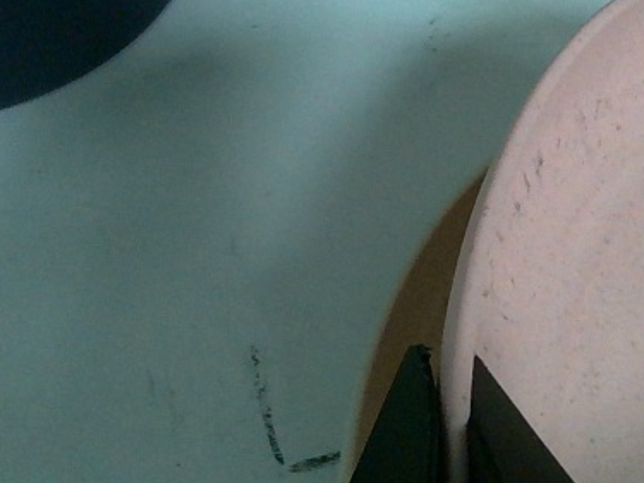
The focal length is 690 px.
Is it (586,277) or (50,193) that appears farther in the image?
(50,193)

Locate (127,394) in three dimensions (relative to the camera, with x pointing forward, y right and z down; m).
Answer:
(0.163, -0.045, 0.035)

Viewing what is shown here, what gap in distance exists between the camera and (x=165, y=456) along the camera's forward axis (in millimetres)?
160

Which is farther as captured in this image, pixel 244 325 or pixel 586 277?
pixel 244 325

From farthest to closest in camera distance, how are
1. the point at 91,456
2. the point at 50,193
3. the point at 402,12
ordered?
the point at 402,12 > the point at 50,193 > the point at 91,456

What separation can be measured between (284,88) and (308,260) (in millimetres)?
54

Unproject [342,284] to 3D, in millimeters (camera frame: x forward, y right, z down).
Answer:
(182, 6, 11)

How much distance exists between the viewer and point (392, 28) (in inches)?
8.54

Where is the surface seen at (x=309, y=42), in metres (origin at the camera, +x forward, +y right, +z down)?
(0.209, -0.004, -0.061)

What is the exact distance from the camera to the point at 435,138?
0.669 ft

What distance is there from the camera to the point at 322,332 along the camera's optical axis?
0.578 ft

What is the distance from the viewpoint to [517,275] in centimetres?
12.7

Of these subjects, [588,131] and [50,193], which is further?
[50,193]

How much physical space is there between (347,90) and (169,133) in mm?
54

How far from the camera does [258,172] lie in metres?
0.190

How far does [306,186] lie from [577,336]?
87 mm

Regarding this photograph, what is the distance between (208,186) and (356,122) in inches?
1.88

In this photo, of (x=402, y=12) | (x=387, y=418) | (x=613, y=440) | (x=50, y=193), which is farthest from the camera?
(x=402, y=12)

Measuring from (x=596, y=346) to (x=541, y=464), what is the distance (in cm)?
6.5

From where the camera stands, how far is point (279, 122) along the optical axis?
19.7 cm

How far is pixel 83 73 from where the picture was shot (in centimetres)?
18.8

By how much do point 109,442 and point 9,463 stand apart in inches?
0.81

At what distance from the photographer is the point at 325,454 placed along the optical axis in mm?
165
